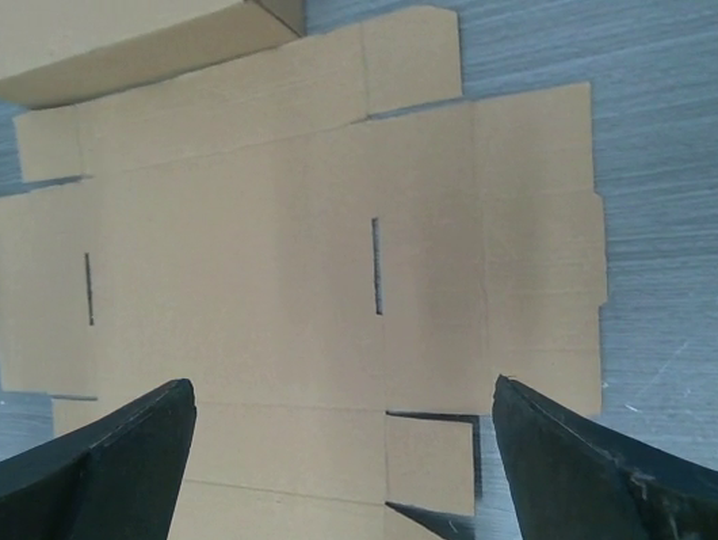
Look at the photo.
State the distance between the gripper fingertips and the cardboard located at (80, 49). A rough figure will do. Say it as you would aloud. thirteen inches
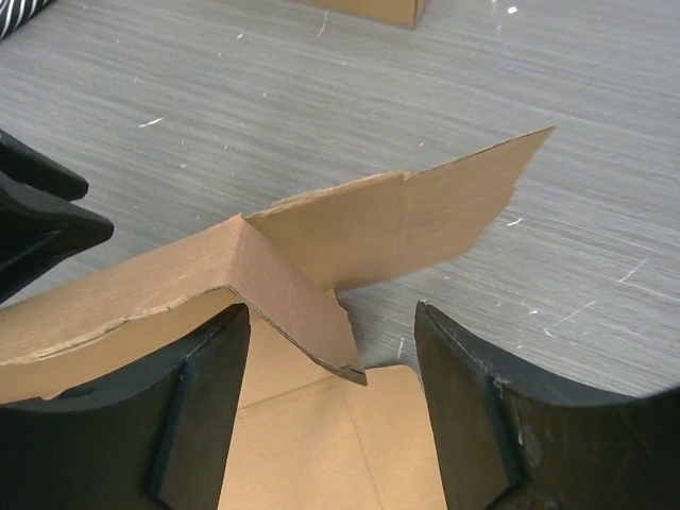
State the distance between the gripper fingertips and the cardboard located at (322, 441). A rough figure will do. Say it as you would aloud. eight inches
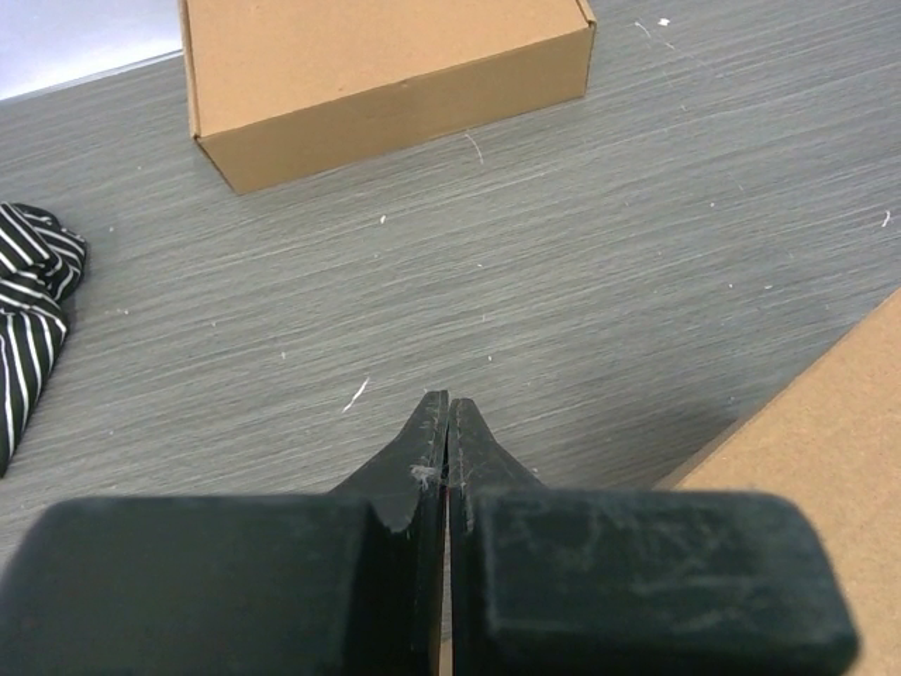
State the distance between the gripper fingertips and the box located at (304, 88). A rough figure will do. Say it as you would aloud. eleven inches
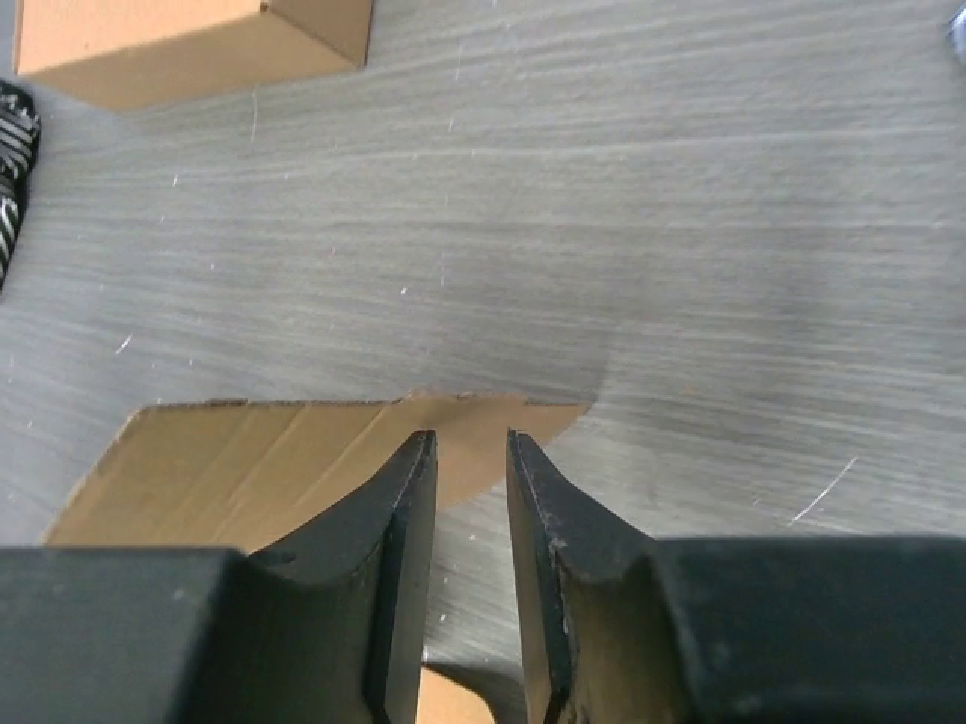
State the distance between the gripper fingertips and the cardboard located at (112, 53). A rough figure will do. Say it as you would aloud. thirteen inches
